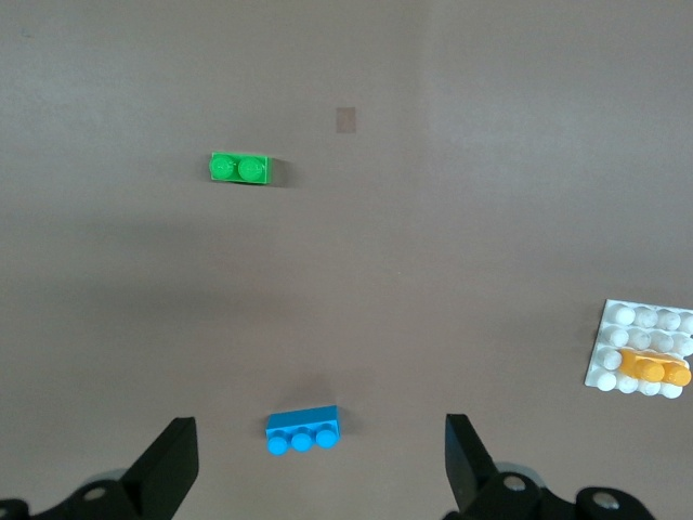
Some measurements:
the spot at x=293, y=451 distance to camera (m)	0.598
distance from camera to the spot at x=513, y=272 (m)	0.551
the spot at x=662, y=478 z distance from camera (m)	0.623
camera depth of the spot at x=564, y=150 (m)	0.521
